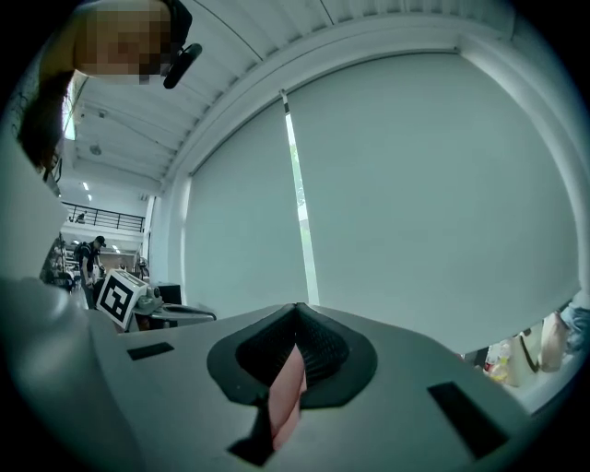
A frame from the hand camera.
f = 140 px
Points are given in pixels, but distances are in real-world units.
Kindly provide the distance between the point at (273, 265) and the point at (318, 243).
295 mm
What's the depth of the point at (318, 243) in this frame?
673 mm
Please report the distance between the lens and the point at (289, 219).
766 mm
For this image, is the point at (179, 245) less than 2800 mm away from the camera?
yes
How far back from the lens is the point at (349, 204)?
614 mm
Tell which is farther away: the point at (356, 134) or the point at (198, 232).
the point at (198, 232)
Length of the straight line joining the point at (349, 204) and the point at (179, 245)?
2049 mm
